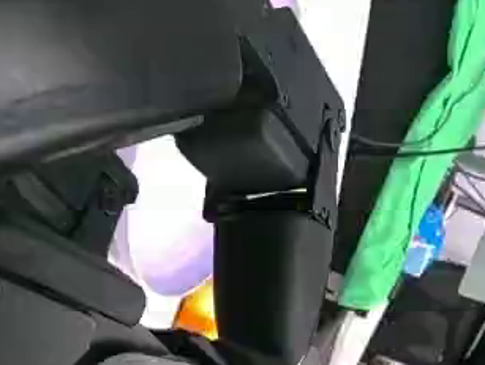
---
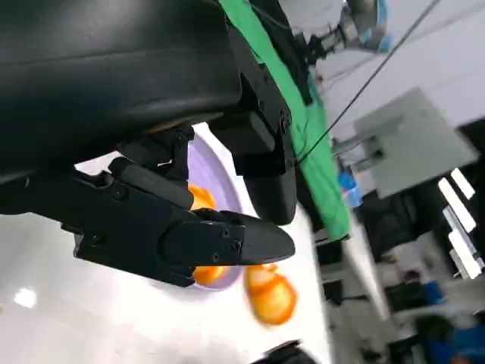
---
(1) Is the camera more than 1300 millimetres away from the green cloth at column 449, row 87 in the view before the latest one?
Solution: No.
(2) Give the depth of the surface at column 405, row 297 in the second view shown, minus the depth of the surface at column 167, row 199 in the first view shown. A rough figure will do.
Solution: 3104 millimetres.
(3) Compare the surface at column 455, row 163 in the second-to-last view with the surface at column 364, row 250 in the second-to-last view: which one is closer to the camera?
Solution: The surface at column 364, row 250 in the second-to-last view.
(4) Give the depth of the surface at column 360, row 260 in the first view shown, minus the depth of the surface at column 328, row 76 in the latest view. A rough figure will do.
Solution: -864 millimetres.
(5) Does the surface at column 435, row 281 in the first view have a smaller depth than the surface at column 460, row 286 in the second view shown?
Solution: Yes.
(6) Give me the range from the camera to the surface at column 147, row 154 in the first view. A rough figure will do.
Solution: 341 millimetres.
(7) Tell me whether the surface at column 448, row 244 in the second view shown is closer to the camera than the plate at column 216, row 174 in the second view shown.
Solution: No.
